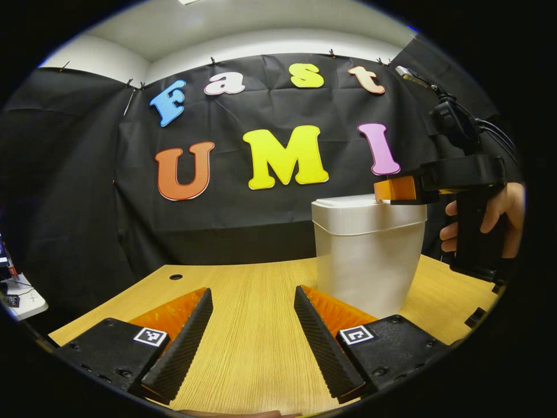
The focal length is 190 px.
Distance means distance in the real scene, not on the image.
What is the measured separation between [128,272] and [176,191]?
516 millimetres

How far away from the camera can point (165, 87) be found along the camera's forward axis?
665 millimetres

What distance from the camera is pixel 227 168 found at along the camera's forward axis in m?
0.723

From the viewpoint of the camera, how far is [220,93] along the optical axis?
2.353 feet

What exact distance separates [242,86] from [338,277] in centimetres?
97.1

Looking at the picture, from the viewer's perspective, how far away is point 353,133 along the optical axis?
0.714 meters

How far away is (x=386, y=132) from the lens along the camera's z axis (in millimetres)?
702

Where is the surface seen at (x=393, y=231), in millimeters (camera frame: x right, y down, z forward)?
(175, 36, 241)

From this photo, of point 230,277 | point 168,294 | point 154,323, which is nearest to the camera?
point 154,323

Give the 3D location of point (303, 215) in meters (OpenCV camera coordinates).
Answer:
(0.097, 0.026, 0.703)

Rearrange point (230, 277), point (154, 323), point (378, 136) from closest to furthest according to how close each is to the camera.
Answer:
point (154, 323), point (230, 277), point (378, 136)

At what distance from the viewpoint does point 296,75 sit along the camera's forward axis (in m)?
0.724

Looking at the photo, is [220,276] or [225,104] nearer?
[220,276]

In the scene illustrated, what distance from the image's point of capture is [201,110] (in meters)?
0.713

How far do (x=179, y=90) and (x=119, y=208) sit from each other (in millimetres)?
754

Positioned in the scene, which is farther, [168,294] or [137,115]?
[137,115]

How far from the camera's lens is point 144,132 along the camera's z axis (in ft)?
2.193

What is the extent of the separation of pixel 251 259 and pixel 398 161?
82.2 centimetres

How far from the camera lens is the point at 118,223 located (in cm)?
61.8

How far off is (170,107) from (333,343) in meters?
1.059

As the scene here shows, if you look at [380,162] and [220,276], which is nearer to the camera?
[220,276]

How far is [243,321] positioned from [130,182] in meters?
0.807

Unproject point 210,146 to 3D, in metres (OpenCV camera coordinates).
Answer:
(-0.288, -0.311, 0.724)
